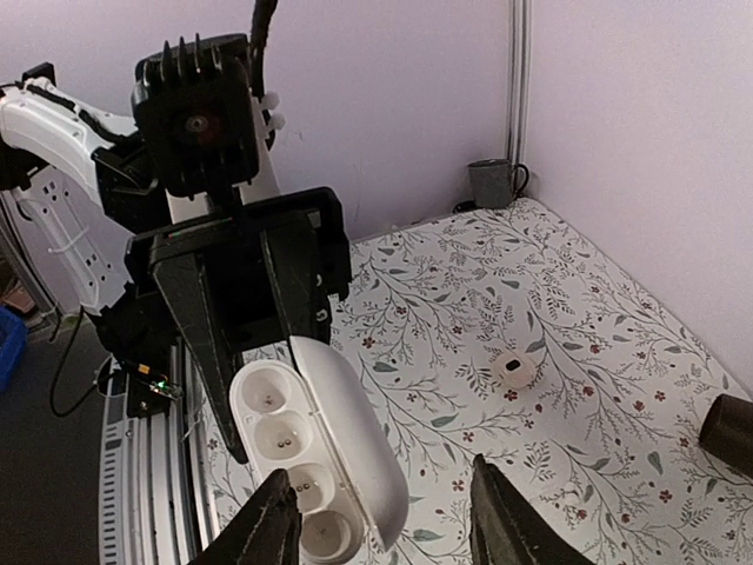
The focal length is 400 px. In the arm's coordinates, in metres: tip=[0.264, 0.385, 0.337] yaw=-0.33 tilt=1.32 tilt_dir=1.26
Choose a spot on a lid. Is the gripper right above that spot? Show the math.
Lid: at (370, 465)
Spot straight below the gripper: (383, 485)
Error right in the picture ≈ -0.003 m
Error up in the picture ≈ 0.004 m
Picture right, in the arm's axes = (cos(yaw), sin(yaw)) = (cos(-0.33), sin(-0.33)) = (0.946, -0.324)
Picture up, in the arm's axes = (-sin(yaw), cos(yaw)) = (0.324, 0.946)
Move = error right × picture right + error up × picture up = -0.003 × (0.946, -0.324) + 0.004 × (0.324, 0.946) = (-0.002, 0.005) m
New position = tip + move = (0.264, 0.385) + (-0.002, 0.005) = (0.262, 0.390) m
Length of the move = √((-0.002)² + 0.005²) = 0.005 m
Lined up (within 0.02 m)? 0.005 < 0.02, so yes
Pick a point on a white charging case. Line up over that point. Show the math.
White charging case: at (307, 423)
Spot straight below the gripper: (383, 485)
Error right in the picture ≈ -0.020 m
Error up in the picture ≈ 0.018 m
Picture right, in the arm's axes = (cos(yaw), sin(yaw)) = (cos(-0.33), sin(-0.33)) = (0.946, -0.324)
Picture up, in the arm's axes = (-sin(yaw), cos(yaw)) = (0.324, 0.946)
Move = error right × picture right + error up × picture up = -0.020 × (0.946, -0.324) + 0.018 × (0.324, 0.946) = (-0.013, 0.024) m
New position = tip + move = (0.264, 0.385) + (-0.013, 0.024) = (0.251, 0.409) m
Length of the move = √((-0.013)² + 0.024²) = 0.027 m
Lined up to begin with (within 0.02 m)? 0.027 ≥ 0.02, so no
